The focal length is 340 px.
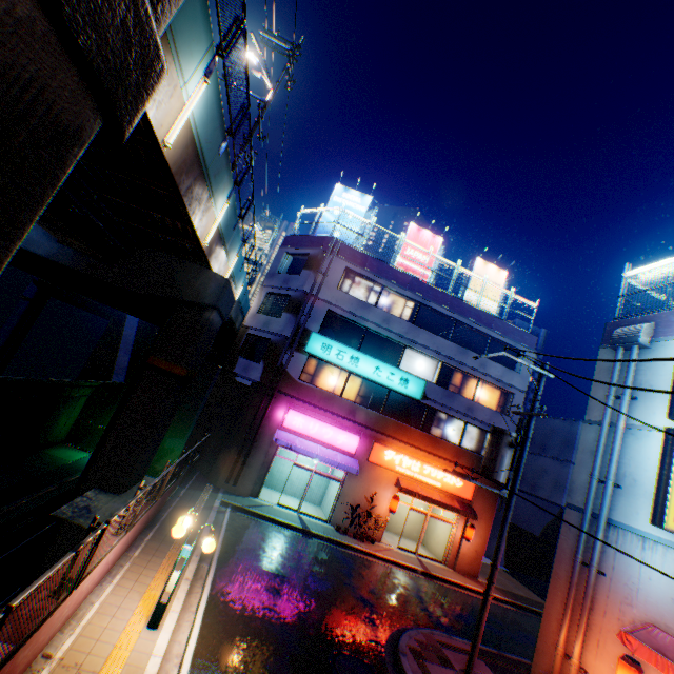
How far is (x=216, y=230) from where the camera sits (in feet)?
41.7

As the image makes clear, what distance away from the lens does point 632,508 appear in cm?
980

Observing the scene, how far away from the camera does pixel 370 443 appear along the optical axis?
65.9ft

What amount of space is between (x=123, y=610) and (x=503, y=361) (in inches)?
911

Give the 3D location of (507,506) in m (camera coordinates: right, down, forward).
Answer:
(5.48, 5.44, 10.85)

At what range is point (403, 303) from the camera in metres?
22.3

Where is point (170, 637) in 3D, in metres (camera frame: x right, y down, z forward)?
(-3.54, 6.38, 7.15)

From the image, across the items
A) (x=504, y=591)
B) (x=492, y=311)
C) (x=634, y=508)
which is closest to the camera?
(x=634, y=508)

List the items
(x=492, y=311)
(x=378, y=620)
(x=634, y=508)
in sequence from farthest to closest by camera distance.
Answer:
(x=492, y=311) → (x=378, y=620) → (x=634, y=508)

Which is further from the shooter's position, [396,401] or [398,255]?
[398,255]

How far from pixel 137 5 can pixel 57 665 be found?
389 inches

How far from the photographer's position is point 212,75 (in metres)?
7.68

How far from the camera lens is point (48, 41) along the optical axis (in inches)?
128

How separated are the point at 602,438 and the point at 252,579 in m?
12.4

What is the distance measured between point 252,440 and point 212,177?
43.0 feet

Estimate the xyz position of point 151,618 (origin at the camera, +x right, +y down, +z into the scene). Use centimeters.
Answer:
(-399, 605, 723)

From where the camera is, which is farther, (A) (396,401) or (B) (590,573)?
(A) (396,401)

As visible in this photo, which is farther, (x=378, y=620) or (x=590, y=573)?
(x=378, y=620)

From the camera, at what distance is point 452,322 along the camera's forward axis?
22906 millimetres

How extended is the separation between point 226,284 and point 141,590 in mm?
10613

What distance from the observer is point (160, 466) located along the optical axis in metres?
40.4

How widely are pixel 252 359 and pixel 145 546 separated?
12.0m

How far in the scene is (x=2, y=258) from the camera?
3791 mm
